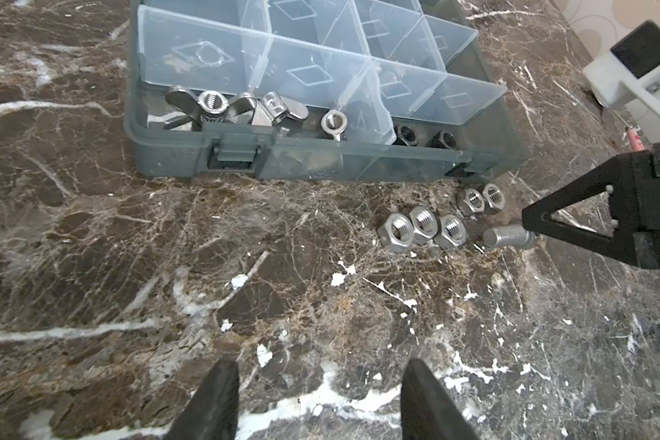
How far must I push the gripper forward so the fingertips line up with the silver nut seen at [397, 228]? Report lengths in cm. -> about 16 centimetres
Which way is the silver nut seen at [397, 228] from the gripper, left or right? -> right
